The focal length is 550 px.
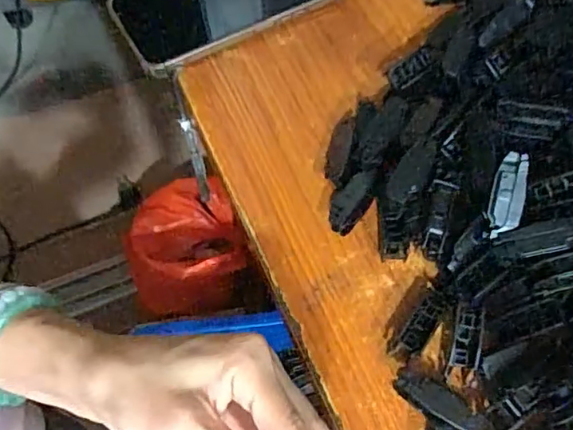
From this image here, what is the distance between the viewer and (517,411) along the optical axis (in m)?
0.271

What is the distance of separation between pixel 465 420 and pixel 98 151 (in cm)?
99.1

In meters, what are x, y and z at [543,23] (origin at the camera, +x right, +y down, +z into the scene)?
(0.171, -0.126, 0.363)

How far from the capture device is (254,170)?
37.6cm

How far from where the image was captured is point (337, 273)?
13.21 inches

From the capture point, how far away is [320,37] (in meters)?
0.425

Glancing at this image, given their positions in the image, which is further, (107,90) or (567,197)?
(107,90)

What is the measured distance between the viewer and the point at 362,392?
11.81 inches

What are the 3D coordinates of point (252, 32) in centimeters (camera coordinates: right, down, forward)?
(-2.4, -13.4, 41.7)

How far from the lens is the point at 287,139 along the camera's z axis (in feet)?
1.262

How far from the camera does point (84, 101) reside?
1135 millimetres

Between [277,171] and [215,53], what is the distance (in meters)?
0.105

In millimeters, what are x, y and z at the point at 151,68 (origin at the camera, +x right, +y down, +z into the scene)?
(-93, -101, 395)

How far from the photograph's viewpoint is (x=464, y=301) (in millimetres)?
302

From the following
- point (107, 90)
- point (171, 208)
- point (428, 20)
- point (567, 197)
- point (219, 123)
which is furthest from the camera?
point (107, 90)

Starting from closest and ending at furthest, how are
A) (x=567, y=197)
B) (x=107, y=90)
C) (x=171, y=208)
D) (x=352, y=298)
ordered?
(x=567, y=197), (x=352, y=298), (x=171, y=208), (x=107, y=90)

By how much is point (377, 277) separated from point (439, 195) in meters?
0.063

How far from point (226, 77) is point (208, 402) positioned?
0.255 meters

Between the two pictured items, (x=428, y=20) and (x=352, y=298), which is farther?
(x=428, y=20)

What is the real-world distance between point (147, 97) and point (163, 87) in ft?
0.135

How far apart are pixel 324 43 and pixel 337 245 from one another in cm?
16.9

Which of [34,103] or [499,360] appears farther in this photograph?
[34,103]

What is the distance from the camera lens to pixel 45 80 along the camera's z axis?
1141 millimetres
